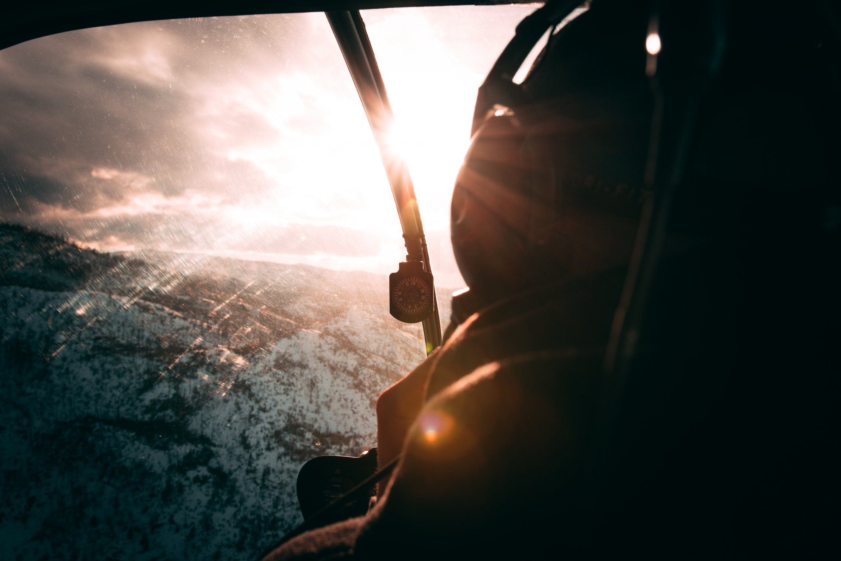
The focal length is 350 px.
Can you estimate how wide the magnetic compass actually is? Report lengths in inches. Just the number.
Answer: 2.8
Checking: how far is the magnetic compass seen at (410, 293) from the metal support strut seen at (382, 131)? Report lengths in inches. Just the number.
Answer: 11.2
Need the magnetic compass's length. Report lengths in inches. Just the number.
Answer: 4.0
